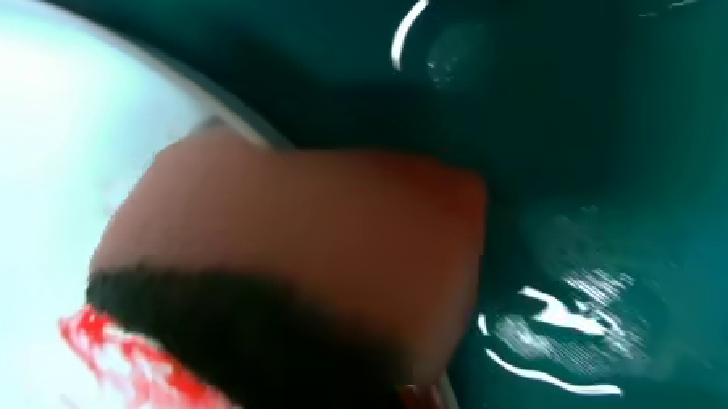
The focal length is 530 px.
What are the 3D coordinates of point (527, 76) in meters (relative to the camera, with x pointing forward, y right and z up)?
(0.080, 0.025, 0.019)

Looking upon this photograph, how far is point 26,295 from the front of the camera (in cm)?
12.2

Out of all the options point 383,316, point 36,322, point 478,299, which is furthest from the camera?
point 36,322

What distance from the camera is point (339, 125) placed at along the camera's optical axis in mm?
89

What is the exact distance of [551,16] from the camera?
0.076 metres

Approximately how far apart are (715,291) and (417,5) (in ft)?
0.220

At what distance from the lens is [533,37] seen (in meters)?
0.077

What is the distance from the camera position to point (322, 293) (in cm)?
7.6

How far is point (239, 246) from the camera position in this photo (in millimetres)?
78

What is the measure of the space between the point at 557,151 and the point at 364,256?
0.035 metres

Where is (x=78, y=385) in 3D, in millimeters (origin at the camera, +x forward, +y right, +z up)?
(129, -72, -46)

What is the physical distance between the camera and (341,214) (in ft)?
0.264

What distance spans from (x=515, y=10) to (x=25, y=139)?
9.8cm

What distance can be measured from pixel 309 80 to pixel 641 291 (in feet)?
0.218

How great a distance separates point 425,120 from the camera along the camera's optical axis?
0.086 meters

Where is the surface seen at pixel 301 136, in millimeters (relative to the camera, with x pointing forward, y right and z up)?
(91, -11, 12)

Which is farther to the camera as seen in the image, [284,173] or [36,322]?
[36,322]

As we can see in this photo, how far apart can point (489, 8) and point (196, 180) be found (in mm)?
53

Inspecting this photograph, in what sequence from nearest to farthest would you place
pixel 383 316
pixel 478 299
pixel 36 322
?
pixel 383 316 < pixel 478 299 < pixel 36 322

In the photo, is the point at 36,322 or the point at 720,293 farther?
the point at 36,322

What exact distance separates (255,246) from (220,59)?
34 mm

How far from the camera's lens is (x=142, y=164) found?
99 millimetres

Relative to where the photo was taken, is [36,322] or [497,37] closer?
[497,37]
